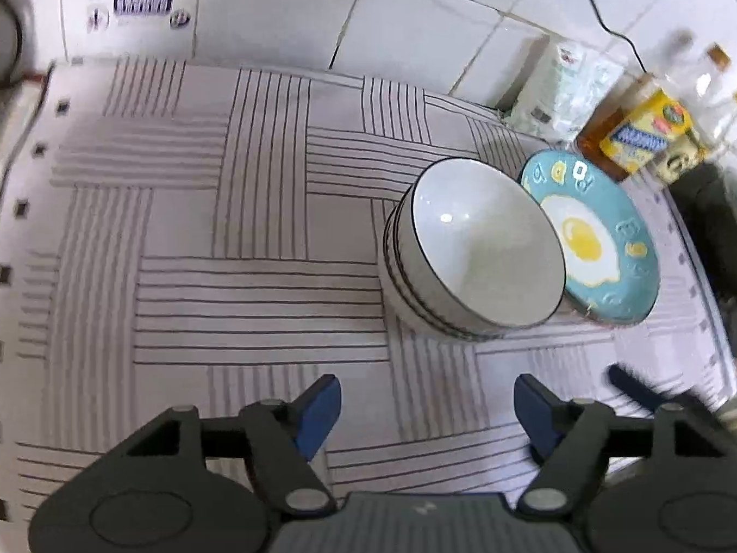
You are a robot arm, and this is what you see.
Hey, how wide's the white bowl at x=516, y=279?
Roughly 114 mm.
